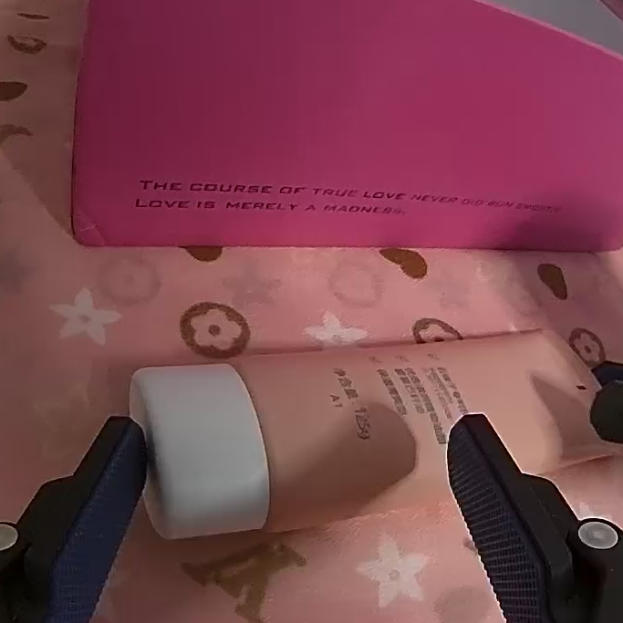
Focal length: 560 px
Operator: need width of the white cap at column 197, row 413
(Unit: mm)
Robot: The white cap at column 197, row 413: about 24 millimeters.
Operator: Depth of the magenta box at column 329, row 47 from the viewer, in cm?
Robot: I'd estimate 13.5 centimeters.
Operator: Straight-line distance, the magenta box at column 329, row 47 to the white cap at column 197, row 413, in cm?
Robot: Roughly 9.5 centimeters.
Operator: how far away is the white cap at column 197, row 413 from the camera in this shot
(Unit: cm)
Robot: Close to 11.6 centimeters.
